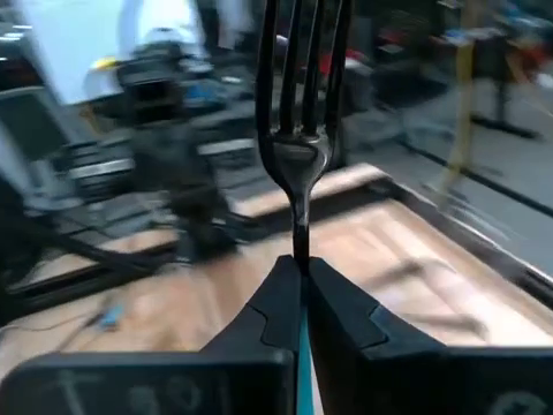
The surface at (203, 191) — depth?
[a] 61.8 centimetres [b] 123.8 centimetres
a
Checking: how far is the surface at (24, 114) from my camera right now?
[a] 355.8 centimetres [b] 49.8 centimetres [c] 184.8 centimetres [d] 96.0 centimetres
c
I want to know how far the surface at (388, 307) is from the camera.
[a] 48.8 centimetres [b] 34.7 centimetres
a
What distance separates the surface at (266, 287) from the camera?
[a] 8.3 centimetres [b] 5.2 centimetres
a
How far back from the lens is the surface at (449, 304)?
[a] 99.4 centimetres [b] 22.2 centimetres [c] 47.0 centimetres [d] 210.4 centimetres
c
What is the depth value of the surface at (466, 187)?
[a] 348.8 centimetres [b] 244.5 centimetres
b
